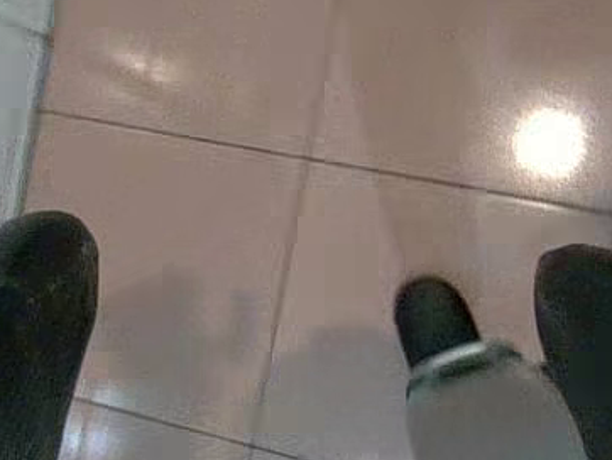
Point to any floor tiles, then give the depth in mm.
(222,29), 684 mm
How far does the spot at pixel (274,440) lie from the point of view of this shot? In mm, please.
The depth is 697 mm.
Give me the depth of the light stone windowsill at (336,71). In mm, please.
I don't see the light stone windowsill anywhere in the frame.
